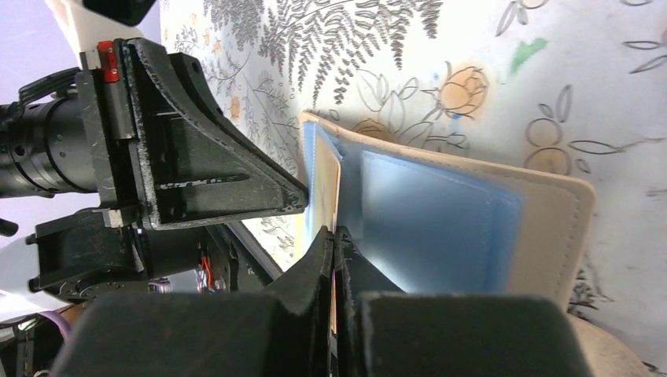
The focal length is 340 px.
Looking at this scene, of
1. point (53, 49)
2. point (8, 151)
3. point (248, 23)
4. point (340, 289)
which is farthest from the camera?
point (53, 49)

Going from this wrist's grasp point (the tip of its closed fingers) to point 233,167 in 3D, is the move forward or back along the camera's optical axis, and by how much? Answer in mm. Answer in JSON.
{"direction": "forward", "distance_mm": 40}

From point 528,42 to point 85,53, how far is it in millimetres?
191

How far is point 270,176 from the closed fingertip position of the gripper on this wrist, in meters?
0.061

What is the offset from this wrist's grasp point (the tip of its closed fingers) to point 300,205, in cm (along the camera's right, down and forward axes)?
(-2.0, -1.1, 4.4)

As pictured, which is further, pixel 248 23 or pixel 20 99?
pixel 248 23

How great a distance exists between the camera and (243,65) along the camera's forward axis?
27.0 cm

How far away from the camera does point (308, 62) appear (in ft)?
0.646

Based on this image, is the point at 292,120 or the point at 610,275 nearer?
the point at 610,275

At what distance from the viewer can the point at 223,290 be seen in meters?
0.361

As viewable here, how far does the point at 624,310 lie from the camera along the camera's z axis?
0.301 ft

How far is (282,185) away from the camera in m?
0.191

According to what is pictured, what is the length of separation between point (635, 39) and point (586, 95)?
0.050 ft

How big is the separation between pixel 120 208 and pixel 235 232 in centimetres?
16.7

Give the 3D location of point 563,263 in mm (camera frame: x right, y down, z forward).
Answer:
(65, 21, 97)

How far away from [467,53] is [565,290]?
0.272ft

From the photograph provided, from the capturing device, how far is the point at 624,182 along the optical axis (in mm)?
88

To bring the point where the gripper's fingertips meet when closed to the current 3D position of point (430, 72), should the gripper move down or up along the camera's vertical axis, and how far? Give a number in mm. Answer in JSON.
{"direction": "up", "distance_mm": 65}

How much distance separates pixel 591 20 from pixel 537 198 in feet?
0.163

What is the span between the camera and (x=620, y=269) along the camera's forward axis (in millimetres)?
92

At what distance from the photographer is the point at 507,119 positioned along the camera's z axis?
0.111 meters

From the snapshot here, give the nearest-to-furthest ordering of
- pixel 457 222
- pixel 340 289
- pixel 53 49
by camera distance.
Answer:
pixel 340 289 < pixel 457 222 < pixel 53 49

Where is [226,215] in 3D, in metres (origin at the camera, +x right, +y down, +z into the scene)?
(-0.062, 0.013, 0.191)

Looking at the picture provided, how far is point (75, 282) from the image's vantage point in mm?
304

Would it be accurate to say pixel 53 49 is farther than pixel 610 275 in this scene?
Yes

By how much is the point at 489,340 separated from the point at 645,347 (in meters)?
0.094

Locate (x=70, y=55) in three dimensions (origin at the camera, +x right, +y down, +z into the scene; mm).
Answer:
(-401, -207, 507)
